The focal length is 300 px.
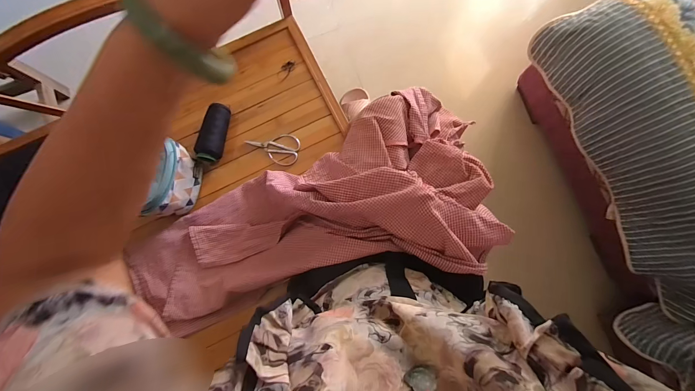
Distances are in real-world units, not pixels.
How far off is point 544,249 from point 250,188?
0.994 m

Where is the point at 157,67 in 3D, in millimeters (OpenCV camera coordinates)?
(-119, -80, 188)

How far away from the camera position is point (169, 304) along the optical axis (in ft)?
1.912

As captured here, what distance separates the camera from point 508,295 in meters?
0.250

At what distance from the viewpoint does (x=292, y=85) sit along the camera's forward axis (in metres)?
0.695

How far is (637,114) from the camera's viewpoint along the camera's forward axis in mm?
629

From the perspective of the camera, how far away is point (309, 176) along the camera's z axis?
54.6 cm

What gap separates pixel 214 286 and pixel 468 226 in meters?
0.482

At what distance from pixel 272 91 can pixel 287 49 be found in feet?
0.402

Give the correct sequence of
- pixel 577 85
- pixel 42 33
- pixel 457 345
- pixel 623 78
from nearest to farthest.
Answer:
pixel 457 345
pixel 42 33
pixel 623 78
pixel 577 85

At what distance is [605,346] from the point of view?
0.868 meters

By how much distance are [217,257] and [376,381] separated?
0.465 m

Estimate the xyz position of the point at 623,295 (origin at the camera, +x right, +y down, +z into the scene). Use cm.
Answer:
(79.0, 28.6, 85.7)

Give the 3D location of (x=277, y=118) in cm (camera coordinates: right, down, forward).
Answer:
(-16.1, -17.6, 69.0)

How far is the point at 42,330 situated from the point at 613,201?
3.305ft

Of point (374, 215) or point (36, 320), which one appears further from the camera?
point (374, 215)

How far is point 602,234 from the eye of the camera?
907mm

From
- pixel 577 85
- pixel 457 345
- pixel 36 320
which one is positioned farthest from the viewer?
pixel 577 85

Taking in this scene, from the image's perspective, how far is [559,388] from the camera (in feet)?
0.629

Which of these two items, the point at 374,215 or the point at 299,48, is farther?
the point at 299,48

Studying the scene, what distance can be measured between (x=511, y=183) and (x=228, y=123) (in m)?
0.964

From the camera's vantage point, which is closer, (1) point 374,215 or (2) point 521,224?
(1) point 374,215

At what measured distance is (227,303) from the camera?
562 millimetres
